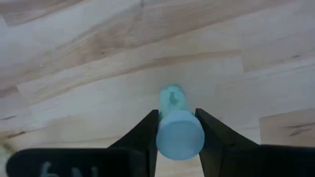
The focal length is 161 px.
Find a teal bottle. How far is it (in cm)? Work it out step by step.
Pixel: (175, 125)
Endpoints: (159, 121), (201, 124)
Apparent size = sqrt((201 - 159)^2 + (124 - 121)^2) = 42 px
Physical size ≈ 2.1 cm
Distance = focal length * physical size / apparent size = 161 * 2.1 / 42 = 8.1 cm
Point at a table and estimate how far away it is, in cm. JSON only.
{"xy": [74, 73], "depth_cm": 14.8}
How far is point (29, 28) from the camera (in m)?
0.139
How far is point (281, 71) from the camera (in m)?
0.127
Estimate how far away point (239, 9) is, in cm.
11.7
